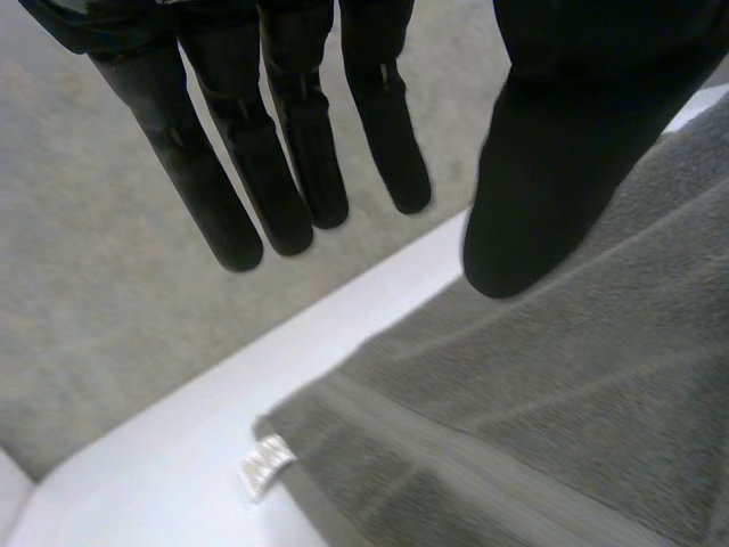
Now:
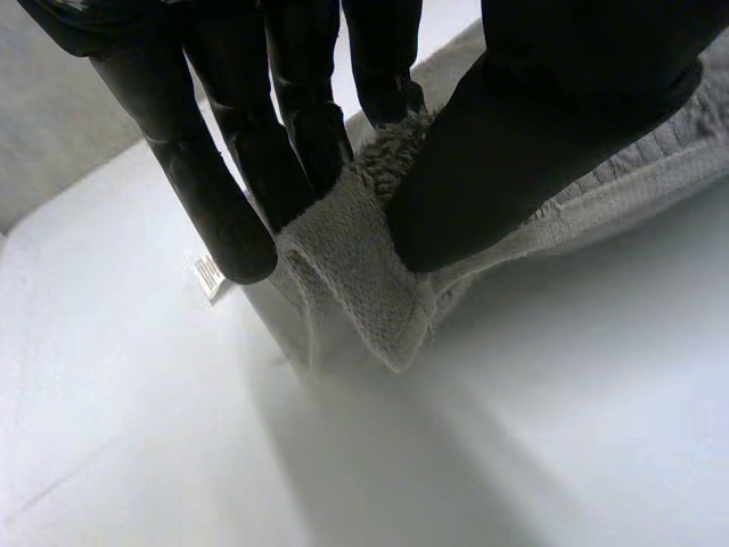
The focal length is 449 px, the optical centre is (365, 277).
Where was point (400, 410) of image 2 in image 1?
out of view
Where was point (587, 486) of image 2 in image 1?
out of view
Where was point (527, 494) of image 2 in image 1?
out of view
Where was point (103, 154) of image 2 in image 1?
[156, 393]
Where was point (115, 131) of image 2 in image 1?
[173, 370]
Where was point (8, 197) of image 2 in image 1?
[53, 441]
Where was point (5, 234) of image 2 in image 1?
[36, 482]
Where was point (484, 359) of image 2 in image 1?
out of view
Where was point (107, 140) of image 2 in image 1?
[163, 379]
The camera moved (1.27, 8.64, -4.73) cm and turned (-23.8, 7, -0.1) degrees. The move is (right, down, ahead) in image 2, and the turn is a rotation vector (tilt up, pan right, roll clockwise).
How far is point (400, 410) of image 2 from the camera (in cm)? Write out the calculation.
In image 1: out of view, so can't triangulate
Depth by eye: about 22.6 cm
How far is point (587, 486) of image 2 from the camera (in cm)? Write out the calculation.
In image 1: out of view, so can't triangulate
Depth by eye: about 18.0 cm
